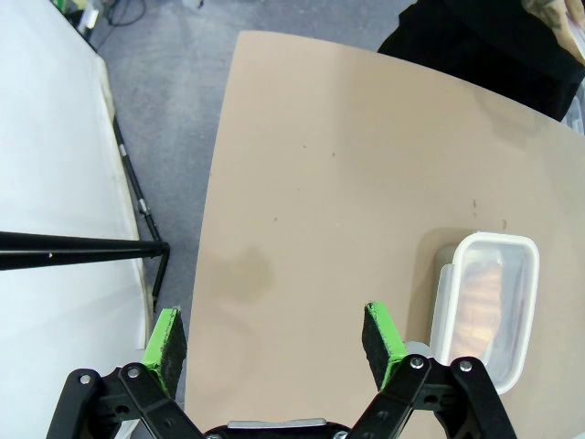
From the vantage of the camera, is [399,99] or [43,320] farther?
[43,320]

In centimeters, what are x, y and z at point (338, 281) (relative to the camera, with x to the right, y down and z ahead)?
(5.7, 5.9, 35.2)

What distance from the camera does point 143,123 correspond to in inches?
48.59

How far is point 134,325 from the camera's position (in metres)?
1.030

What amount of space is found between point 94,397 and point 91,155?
3.778 feet

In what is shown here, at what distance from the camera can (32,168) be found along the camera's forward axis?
0.647 m

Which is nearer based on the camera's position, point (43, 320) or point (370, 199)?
point (370, 199)

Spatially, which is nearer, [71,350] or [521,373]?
[521,373]

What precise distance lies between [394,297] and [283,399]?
17.1cm

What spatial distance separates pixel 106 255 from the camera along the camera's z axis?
0.628 metres

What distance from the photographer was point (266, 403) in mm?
342

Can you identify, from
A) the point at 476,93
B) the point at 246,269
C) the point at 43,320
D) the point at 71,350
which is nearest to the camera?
the point at 246,269

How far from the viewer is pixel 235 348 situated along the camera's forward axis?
342 mm

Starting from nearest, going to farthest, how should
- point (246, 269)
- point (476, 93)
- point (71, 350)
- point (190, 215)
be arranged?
1. point (246, 269)
2. point (476, 93)
3. point (71, 350)
4. point (190, 215)

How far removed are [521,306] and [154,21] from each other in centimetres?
167.5

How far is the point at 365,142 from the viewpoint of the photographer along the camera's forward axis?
360 mm

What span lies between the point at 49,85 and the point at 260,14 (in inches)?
37.86

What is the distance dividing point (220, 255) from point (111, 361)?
751 mm

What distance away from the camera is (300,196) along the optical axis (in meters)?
0.352

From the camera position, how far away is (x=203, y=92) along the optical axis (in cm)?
125.5

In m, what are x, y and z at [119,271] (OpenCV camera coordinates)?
(-0.558, 0.149, 1.012)

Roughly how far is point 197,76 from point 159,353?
1376 mm

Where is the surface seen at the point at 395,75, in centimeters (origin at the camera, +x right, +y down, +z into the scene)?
(13.5, -18.7, 36.6)
